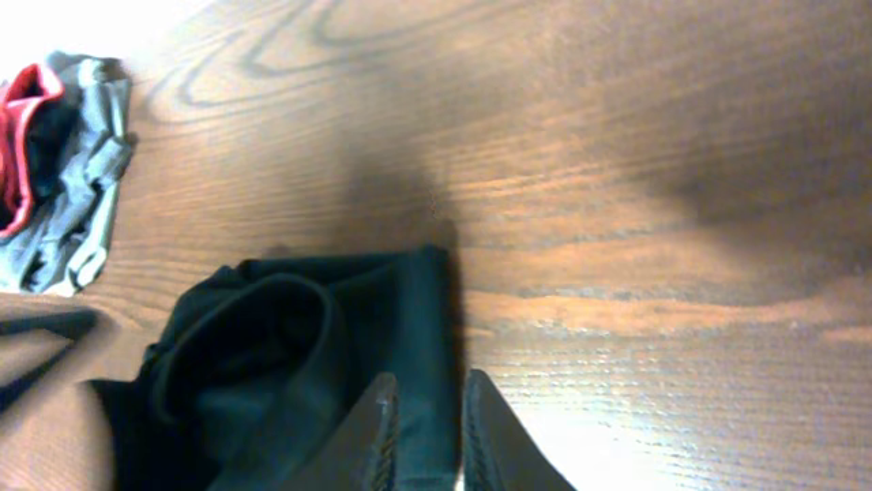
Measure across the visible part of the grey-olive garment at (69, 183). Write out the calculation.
True size ~ 29.1 cm
Edges: (43, 292), (99, 59)
Apparent size = sqrt((99 - 43)**2 + (292 - 59)**2) = 240 px
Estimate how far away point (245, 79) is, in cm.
41.0
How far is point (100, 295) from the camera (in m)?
0.49
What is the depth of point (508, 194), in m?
0.25
